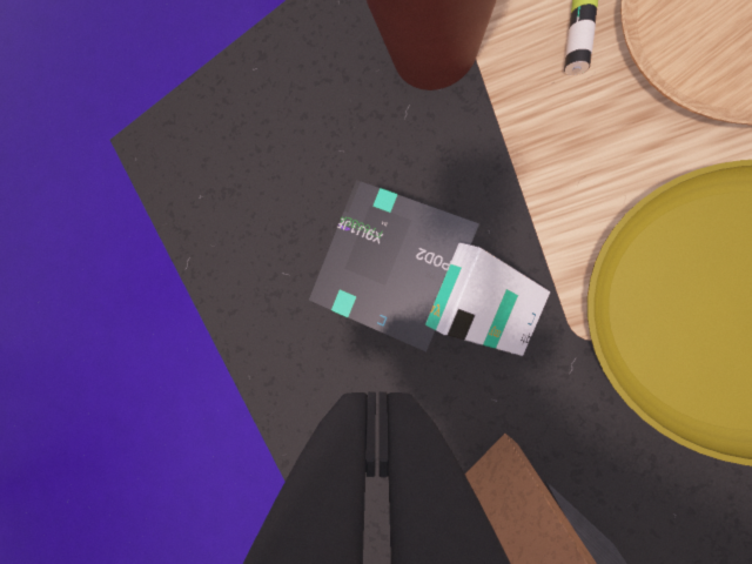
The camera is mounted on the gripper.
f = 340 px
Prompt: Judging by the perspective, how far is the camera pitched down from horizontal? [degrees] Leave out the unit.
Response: 79

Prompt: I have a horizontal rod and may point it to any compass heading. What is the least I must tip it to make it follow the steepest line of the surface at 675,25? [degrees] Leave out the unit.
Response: 0

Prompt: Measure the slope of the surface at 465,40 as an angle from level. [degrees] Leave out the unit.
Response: 82

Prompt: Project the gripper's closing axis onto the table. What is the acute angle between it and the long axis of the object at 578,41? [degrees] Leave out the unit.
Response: 83

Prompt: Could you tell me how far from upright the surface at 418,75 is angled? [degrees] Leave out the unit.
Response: 8

